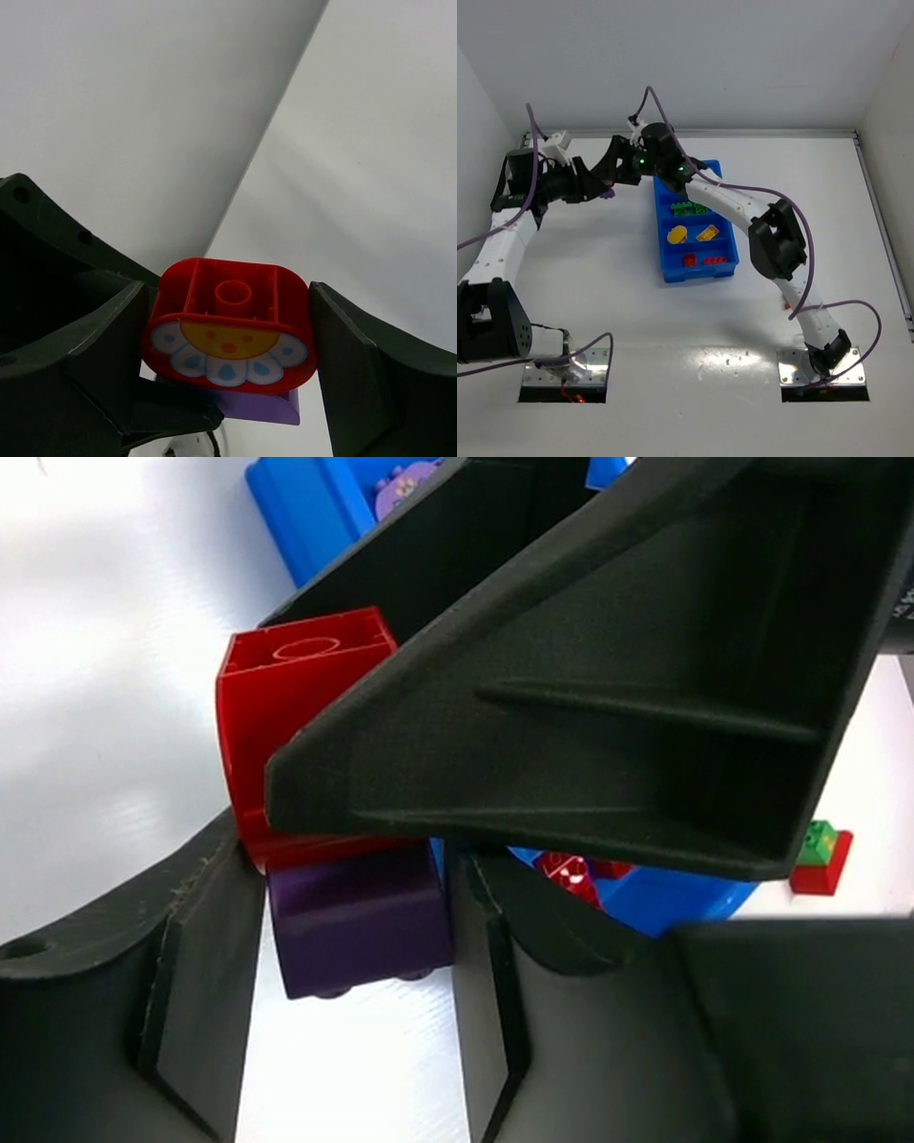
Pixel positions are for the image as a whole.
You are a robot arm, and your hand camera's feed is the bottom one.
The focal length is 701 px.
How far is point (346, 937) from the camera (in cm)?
11.8
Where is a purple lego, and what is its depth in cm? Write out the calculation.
Location: (354, 925)
Endpoints: (349, 858), (375, 982)
Span in the image = √((375 − 349)² + (982 − 858)²) = 127 px
Physical span ≈ 2.2 cm
Distance = focal length × physical span ÷ span in the image = 701 × 2.2 ÷ 127 = 12.1 cm
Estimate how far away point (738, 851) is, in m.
0.11
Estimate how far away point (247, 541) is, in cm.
37.1
